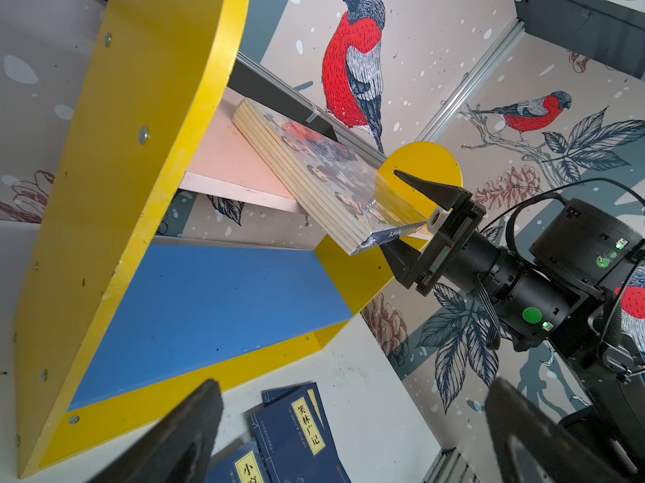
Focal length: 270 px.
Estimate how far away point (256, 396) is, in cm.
52.3
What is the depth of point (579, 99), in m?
0.688
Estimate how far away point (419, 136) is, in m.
0.932
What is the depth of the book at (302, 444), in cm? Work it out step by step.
Real span ≈ 13.4 cm
Opposite edges: (263, 461), (329, 433)
Span in pixels = sqrt((329 - 263)^2 + (461 - 433)^2) = 72 px
Distance from the camera = focal length * real span / span in pixels = 270 * 13.4 / 72 = 50.2 cm
